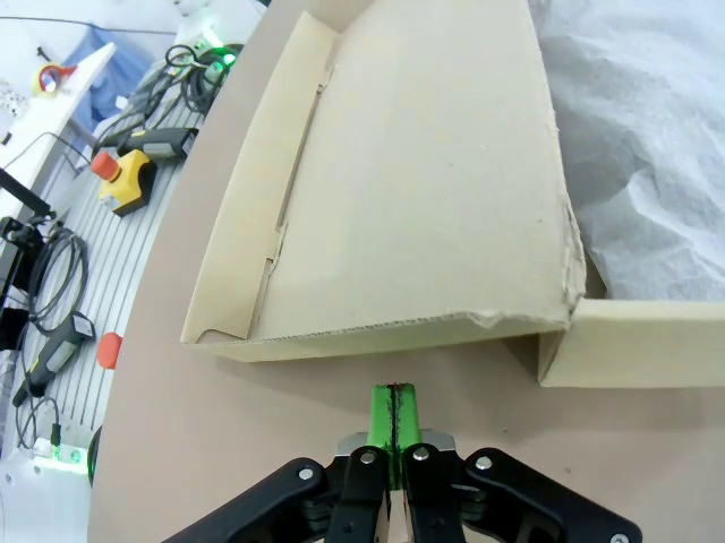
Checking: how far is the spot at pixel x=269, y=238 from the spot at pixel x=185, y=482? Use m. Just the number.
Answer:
0.182
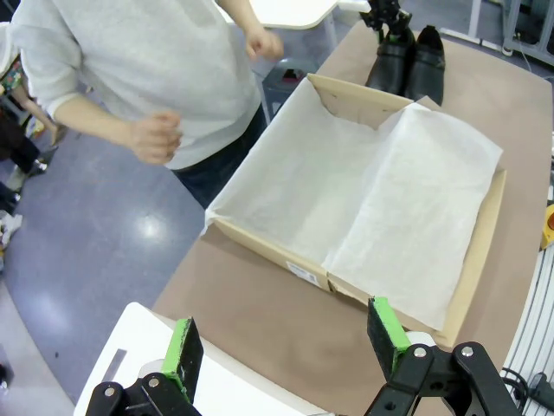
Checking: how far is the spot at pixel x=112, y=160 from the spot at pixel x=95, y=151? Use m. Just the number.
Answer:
0.317
